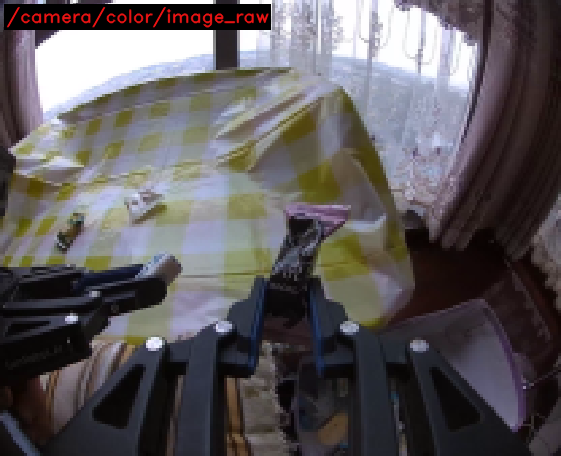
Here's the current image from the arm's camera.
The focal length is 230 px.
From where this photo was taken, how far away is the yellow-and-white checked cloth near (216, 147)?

about 43.4 centimeters

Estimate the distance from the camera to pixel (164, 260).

about 13.5 centimeters

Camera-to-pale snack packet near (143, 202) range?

about 32.5 centimeters

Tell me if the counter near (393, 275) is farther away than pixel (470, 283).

no

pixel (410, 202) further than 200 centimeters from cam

no

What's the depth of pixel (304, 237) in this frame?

about 12.2 centimeters

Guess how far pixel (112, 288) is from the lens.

about 10.1 centimeters

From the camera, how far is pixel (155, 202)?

about 32.9 centimeters

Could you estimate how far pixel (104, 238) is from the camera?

about 28.5 centimeters

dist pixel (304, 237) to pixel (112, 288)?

about 11.3 centimeters

